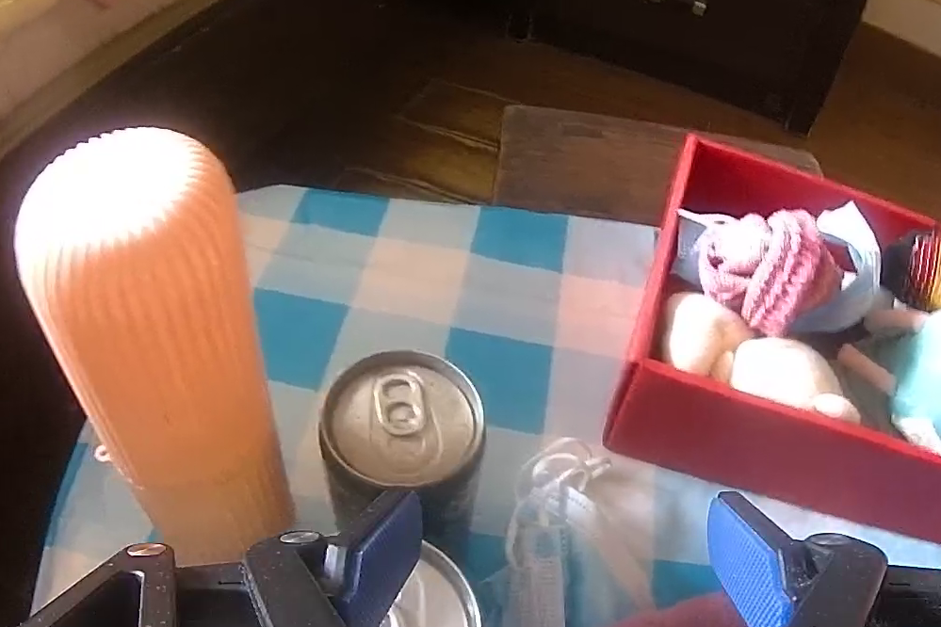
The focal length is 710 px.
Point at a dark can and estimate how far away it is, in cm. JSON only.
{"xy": [401, 433], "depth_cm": 22.0}
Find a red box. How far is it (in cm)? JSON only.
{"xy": [843, 452], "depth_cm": 29.4}
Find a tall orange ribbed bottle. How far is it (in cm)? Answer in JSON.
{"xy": [147, 320], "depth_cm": 14.3}
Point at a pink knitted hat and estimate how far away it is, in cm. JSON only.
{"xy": [777, 273], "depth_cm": 29.5}
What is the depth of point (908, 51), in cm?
123.5
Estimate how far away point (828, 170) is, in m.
1.031
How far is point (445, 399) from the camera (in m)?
0.232
